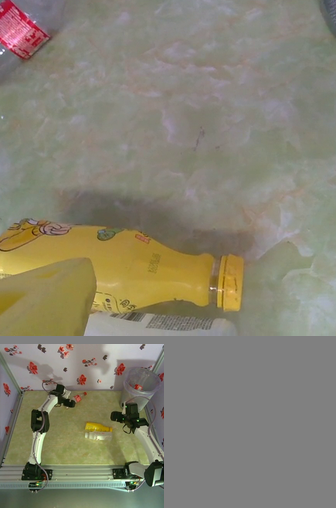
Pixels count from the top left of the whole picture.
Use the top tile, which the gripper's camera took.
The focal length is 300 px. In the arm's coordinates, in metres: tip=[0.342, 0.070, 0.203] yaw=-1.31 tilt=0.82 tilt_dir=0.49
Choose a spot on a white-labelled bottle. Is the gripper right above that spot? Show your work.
White-labelled bottle: at (158, 324)
Spot straight below the gripper: (270, 264)
Offset right in the image ~ -0.084 m
Offset up in the image ~ -0.043 m
Image right, in the arm's axes = (cos(yaw), sin(yaw)) = (cos(-1.31), sin(-1.31)) = (0.258, -0.966)
Image up, in the arm's axes = (-sin(yaw), cos(yaw)) = (0.966, 0.258)
Move = offset right * image right + offset up * image up = -0.084 * (0.258, -0.966) + (-0.043) * (0.966, 0.258) = (-0.063, 0.070) m
New position = tip + move = (0.342, 0.070) + (-0.063, 0.070) = (0.279, 0.140) m
Length of the move = sqrt((-0.063)**2 + 0.070**2) = 0.094 m
Lined up (within 0.02 m)? 0.094 >= 0.02, so no
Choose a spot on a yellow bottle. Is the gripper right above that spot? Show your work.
Yellow bottle: at (112, 270)
Spot straight below the gripper: (270, 264)
Offset right in the image ~ -0.115 m
Offset up in the image ~ -0.003 m
Image right, in the arm's axes = (cos(yaw), sin(yaw)) = (cos(-1.31), sin(-1.31)) = (0.258, -0.966)
Image up, in the arm's axes = (-sin(yaw), cos(yaw)) = (0.966, 0.258)
Move = offset right * image right + offset up * image up = -0.115 * (0.258, -0.966) + (-0.003) * (0.966, 0.258) = (-0.033, 0.110) m
New position = tip + move = (0.342, 0.070) + (-0.033, 0.110) = (0.309, 0.180) m
Length of the move = sqrt((-0.033)**2 + 0.110**2) = 0.115 m
Lined up (within 0.02 m)? 0.115 >= 0.02, so no
